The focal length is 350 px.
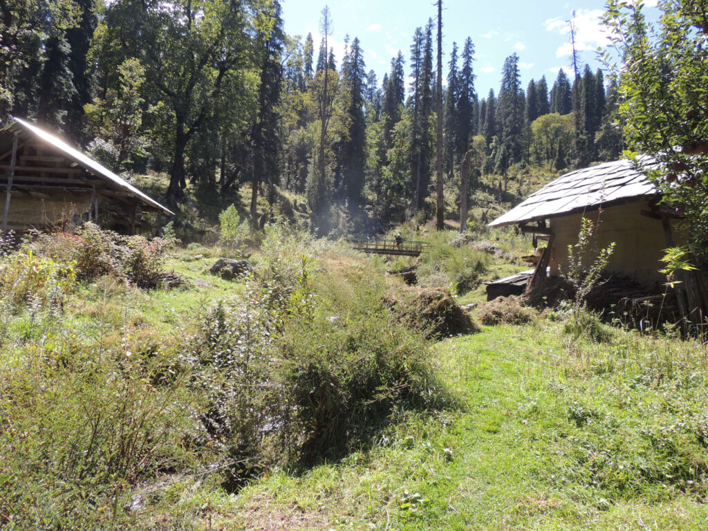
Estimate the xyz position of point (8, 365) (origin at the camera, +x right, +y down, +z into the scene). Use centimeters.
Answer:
(-328, 95, 328)

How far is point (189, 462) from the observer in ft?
10.9

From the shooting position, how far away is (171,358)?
450 centimetres

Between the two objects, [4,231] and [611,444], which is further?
[4,231]

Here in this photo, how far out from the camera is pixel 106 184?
475 inches

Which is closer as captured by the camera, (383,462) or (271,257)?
(383,462)

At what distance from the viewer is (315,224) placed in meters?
33.7

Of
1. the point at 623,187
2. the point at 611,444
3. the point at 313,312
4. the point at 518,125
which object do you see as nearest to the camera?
the point at 611,444

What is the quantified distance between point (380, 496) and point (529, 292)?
812 centimetres

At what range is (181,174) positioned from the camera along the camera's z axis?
27062 mm

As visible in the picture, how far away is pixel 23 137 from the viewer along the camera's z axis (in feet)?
38.1

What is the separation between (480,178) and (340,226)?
2970 centimetres

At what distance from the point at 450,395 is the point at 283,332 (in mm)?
2347

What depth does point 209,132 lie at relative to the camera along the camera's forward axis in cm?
2495

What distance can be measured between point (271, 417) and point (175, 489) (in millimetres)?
1319

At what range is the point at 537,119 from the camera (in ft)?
185

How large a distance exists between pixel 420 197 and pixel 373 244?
15.7 m

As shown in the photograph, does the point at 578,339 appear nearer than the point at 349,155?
Yes

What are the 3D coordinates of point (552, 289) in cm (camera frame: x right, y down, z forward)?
(505, 61, 880)

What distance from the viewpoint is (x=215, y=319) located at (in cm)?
545

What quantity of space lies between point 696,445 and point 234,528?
3.73 m

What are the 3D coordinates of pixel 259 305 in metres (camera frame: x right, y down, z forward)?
(-1.60, 0.68, 5.87)

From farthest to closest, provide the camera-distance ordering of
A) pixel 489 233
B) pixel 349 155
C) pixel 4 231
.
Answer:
pixel 349 155
pixel 489 233
pixel 4 231
